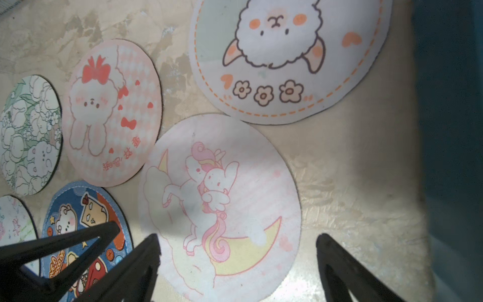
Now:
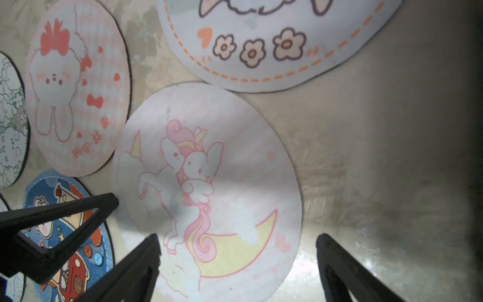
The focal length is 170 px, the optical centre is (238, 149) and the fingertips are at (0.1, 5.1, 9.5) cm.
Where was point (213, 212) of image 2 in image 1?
[228, 218]
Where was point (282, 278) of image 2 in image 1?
[285, 273]
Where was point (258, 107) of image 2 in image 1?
[267, 136]
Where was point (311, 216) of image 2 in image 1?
[308, 221]
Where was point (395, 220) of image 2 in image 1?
[371, 224]
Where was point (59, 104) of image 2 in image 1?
[94, 124]
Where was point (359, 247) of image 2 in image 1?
[345, 246]
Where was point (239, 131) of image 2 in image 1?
[252, 153]
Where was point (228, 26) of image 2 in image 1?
[245, 74]
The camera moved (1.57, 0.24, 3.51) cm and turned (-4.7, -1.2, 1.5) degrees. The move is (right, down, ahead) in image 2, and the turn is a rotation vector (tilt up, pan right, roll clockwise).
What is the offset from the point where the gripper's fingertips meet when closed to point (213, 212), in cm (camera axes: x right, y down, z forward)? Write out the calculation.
In image 1: (228, 218)
Lens distortion: small
With the camera's turn undone = (228, 218) rotated by (4.7, 1.2, -1.5) degrees = (233, 202)
Shift in x = 233 - 213 = 20 px
Pixels from centre = 233 - 238 = -5 px
Depth = (focal length * move right - pixels from centre * move ahead) / shift = (170 * 1.57 - (-5) * 3.51) / 20 = (266.9 - (-17.55)) / 20 = 284.45 / 20 = 14.2 cm
Right of the camera ~ -2.1 cm
Down from the camera ~ 4.9 cm
Offset = (right, down, depth) - fingertips = (-2.1, 4.9, 14.2) - (0.1, 5.1, 9.5) = (-2.2, -0.2, 4.7) cm
Is that point where the fingertips would close? no
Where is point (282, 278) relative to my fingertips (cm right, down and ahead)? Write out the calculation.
In image 1: (285, 273)
Lens distortion: small
With the camera's turn undone = (285, 273) rotated by (4.7, 1.2, -1.5) degrees = (289, 252)
Shift in y = 252 - 278 = -26 px
Pixels from centre = 252 - 149 = 103 px
Depth = (focal length * move down - pixels from centre * move ahead) / shift = (170 * 0.24 - 103 * 3.51) / (-26) = (40.8 - 361.53) / (-26) = -320.73 / (-26) = 12.3 cm
Right of the camera ~ 3.2 cm
Down from the camera ~ 8.7 cm
Offset = (right, down, depth) - fingertips = (3.2, 8.7, 12.3) - (0.1, 5.1, 9.5) = (3.1, 3.6, 2.8) cm
Is that point where the fingertips would close? no
